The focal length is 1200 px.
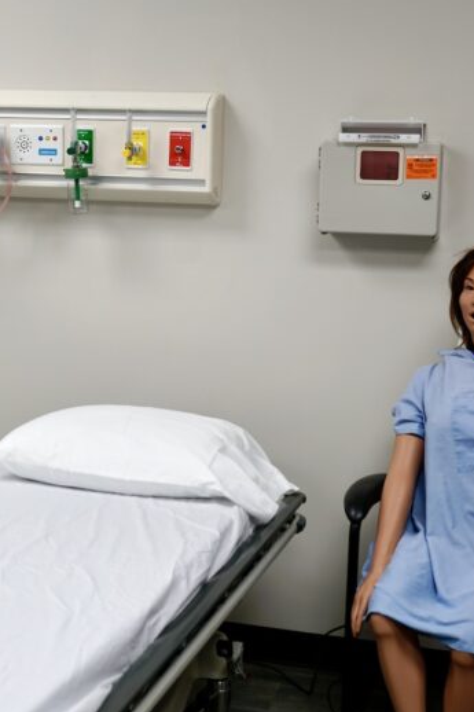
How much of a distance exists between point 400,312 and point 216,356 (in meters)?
0.50

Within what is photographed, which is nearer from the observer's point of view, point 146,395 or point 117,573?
point 117,573

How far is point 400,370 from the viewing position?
3.12 m

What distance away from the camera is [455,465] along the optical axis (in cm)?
262

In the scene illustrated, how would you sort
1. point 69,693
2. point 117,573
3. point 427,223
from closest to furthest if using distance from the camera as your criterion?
point 69,693 → point 117,573 → point 427,223

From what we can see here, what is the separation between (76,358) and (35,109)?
69cm

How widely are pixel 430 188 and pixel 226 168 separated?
21.9 inches

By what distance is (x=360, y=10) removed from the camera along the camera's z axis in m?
3.03

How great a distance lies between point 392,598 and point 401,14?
144 centimetres

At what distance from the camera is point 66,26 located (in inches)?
126

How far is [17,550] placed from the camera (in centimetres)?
233

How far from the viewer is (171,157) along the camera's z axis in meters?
3.10

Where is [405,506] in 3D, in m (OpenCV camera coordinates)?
(0.37, 0.33, 2.69)

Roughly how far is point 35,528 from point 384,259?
3.85 feet

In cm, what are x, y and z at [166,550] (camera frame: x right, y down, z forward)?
(-14, 39, 239)

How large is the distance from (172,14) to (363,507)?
1391 mm

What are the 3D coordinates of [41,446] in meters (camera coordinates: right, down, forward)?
(-0.46, 0.21, 2.82)

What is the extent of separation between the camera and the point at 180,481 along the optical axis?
2707 millimetres

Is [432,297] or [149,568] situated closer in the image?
[149,568]

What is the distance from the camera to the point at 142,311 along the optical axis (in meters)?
3.26

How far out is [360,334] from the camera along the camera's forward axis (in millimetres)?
3131

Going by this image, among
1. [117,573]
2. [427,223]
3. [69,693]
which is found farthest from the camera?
[427,223]

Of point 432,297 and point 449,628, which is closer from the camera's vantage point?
point 449,628
